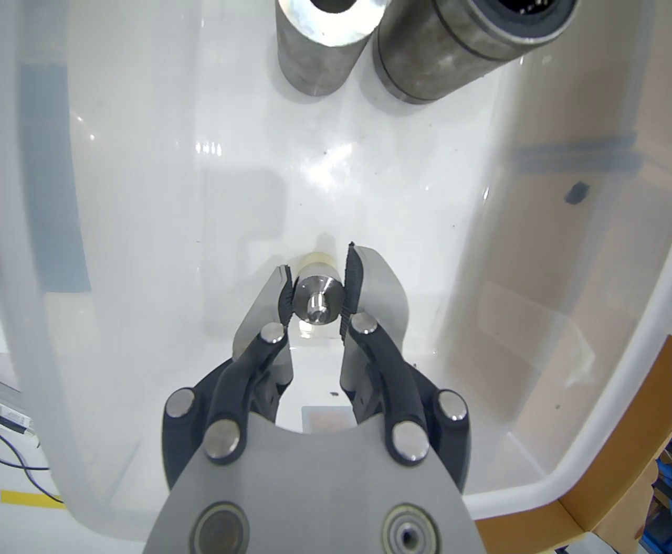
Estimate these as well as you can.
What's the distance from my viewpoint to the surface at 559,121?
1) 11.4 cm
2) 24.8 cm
1
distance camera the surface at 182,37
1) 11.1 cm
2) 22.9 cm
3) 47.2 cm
1
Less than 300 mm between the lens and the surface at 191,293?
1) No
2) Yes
2
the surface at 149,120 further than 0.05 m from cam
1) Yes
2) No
1
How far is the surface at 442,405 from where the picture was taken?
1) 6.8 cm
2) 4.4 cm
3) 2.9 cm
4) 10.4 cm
1
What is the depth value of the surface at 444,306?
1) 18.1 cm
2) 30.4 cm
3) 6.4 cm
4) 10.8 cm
1
